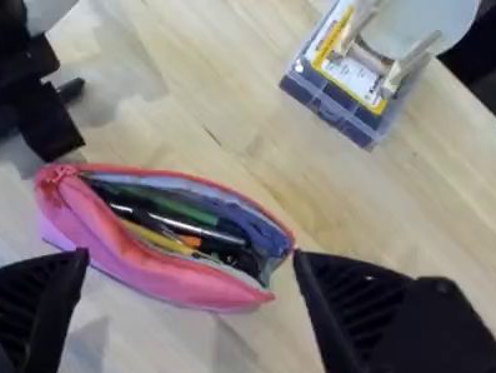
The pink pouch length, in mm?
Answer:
222 mm
